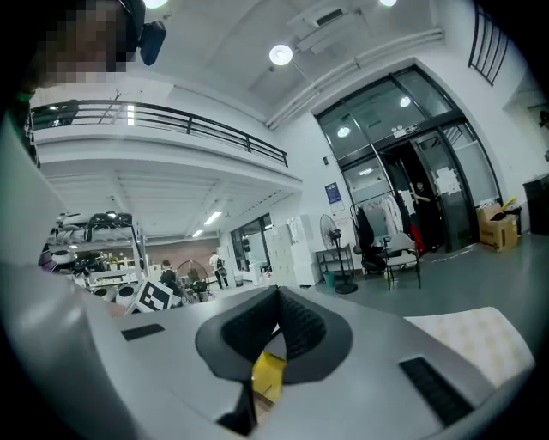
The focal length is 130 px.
estimated 3D distance, the spot at pixel (334, 227) to the spot at pixel (349, 262) (feet):
3.6
the spot at pixel (334, 227) z distance from camera (feet):
7.8
the spot at pixel (211, 243) distance from lens (feet):
21.2
line length the spot at pixel (266, 249) to the spot at pixel (211, 243) (feet):
11.4
the spot at pixel (349, 262) depth value (feet):
9.0
depth to the spot at pixel (199, 128) (feet):
6.4
